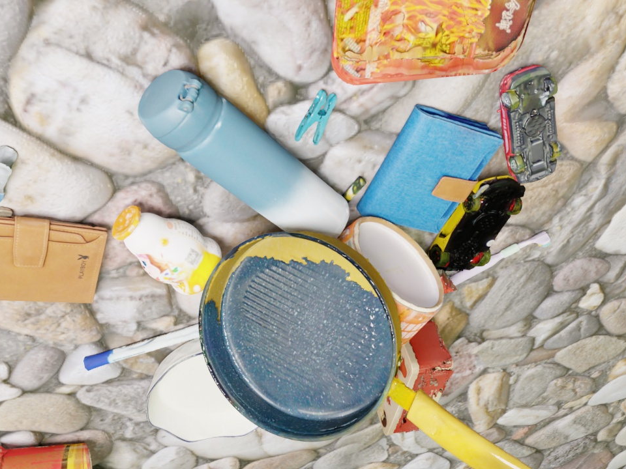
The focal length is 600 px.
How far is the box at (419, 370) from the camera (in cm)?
83.9
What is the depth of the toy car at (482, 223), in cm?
68.6
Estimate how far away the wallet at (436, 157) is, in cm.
62.0
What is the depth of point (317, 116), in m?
0.543
